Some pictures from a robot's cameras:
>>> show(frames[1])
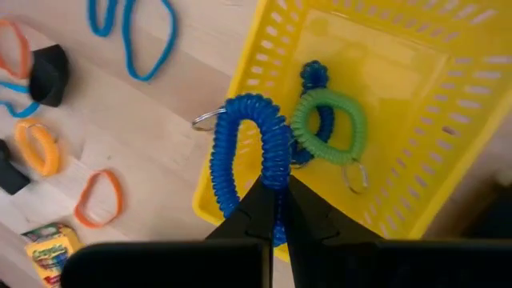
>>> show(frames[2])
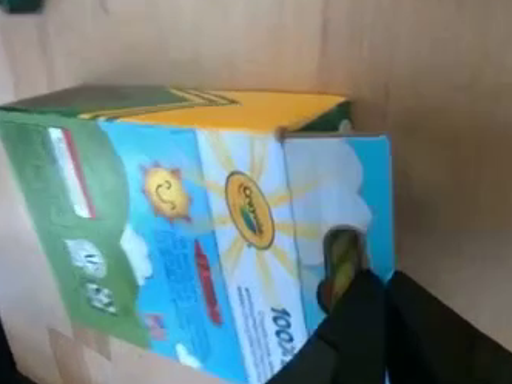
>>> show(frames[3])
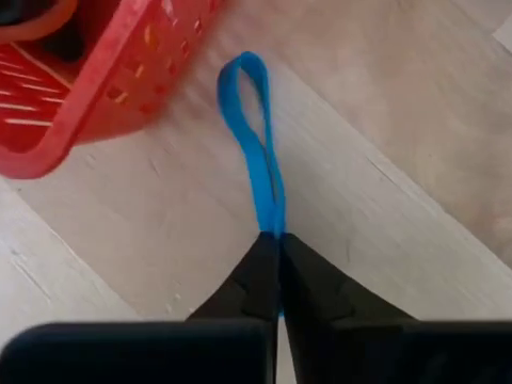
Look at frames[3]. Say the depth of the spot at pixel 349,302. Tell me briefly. 64mm, roughly.
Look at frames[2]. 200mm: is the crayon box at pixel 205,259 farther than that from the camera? nope
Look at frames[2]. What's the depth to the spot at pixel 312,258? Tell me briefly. Depth: 100mm.
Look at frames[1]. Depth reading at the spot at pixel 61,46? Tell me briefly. Roughly 219mm from the viewpoint.
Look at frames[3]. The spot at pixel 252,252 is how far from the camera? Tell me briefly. The camera is 88mm from the spot at pixel 252,252.
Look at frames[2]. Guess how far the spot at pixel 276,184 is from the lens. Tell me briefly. Around 96mm.
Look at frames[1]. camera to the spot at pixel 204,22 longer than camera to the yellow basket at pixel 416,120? yep
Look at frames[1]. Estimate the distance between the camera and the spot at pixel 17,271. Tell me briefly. Close to 317mm.
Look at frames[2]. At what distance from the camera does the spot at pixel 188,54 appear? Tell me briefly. Looks like 132mm.
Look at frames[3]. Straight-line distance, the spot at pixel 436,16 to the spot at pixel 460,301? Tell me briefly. I get 83mm.
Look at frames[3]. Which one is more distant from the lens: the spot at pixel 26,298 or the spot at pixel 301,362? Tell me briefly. The spot at pixel 26,298 is the more distant one.
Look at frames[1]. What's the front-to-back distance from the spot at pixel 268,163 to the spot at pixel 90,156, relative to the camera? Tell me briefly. It's 151mm deeper.
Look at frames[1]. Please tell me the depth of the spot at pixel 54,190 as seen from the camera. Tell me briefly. Roughly 266mm.
